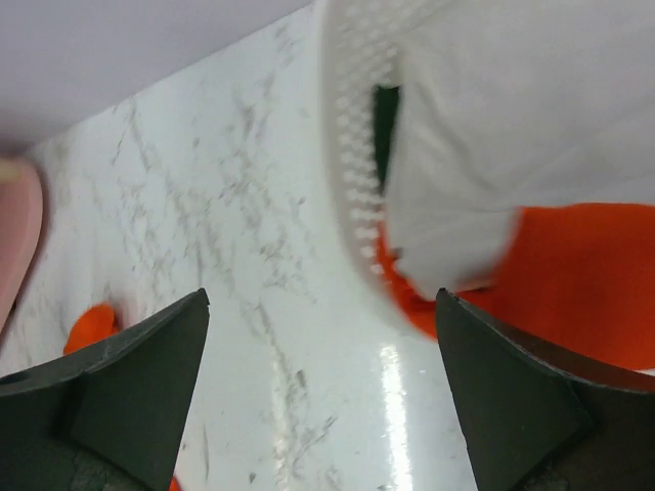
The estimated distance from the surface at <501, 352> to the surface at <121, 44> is 435 mm.
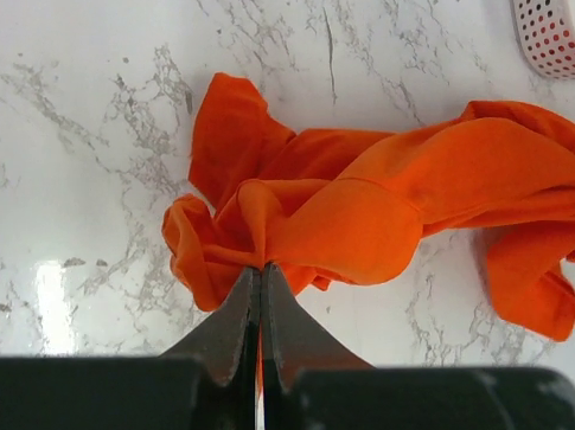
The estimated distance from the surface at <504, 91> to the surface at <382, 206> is 319 mm.
